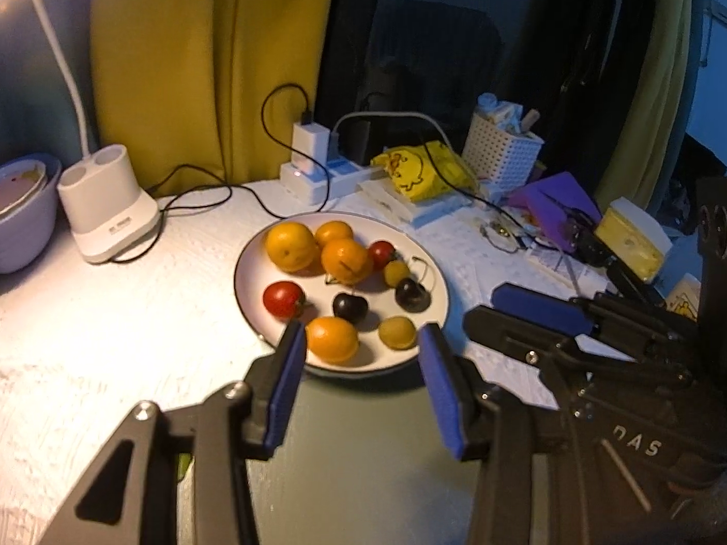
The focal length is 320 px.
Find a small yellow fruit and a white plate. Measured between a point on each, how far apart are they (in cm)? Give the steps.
Small yellow fruit: at (291, 248), depth ≈ 25.8 cm
White plate: at (254, 274), depth ≈ 25.3 cm
Difference across the image ≈ 3.8 cm
Depth difference = 25.8 - 25.3 = 0.5 cm
Straight-line distance = √(difference across the image² + depth difference²) = √(3.8² + 0.5²) = 3.8 cm
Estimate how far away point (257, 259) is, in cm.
26.4
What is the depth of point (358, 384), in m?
0.213
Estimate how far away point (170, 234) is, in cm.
29.1
